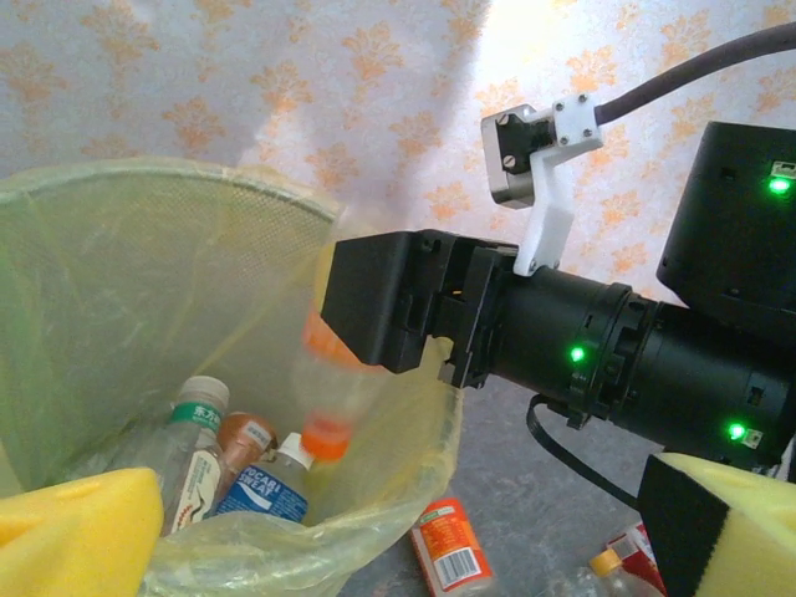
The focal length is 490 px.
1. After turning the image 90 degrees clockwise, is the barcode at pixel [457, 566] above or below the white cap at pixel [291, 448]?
Below.
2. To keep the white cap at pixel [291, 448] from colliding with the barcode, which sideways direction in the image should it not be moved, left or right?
Right.
